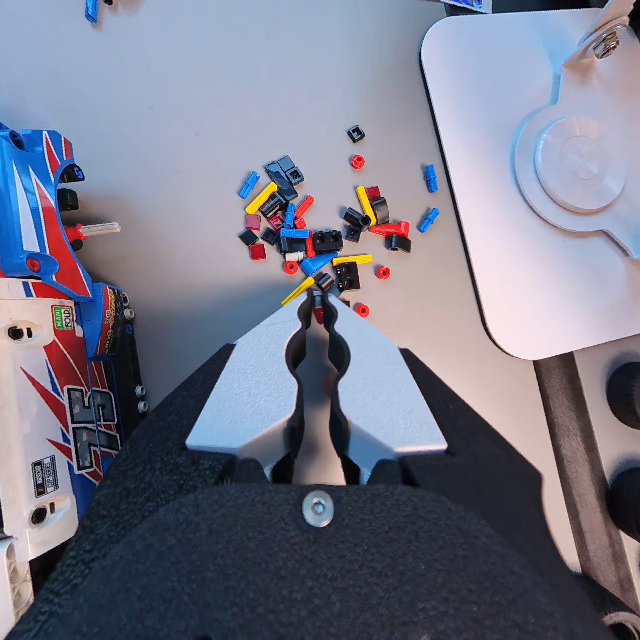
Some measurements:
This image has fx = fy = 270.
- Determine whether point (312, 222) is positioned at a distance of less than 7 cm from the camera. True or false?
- False.
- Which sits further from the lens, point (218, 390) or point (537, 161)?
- Point (537, 161).
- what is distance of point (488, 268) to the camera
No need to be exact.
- Around 17 cm.
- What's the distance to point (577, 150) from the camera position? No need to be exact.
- Around 17 cm.
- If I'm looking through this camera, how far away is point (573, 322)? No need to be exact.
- Around 17 cm.
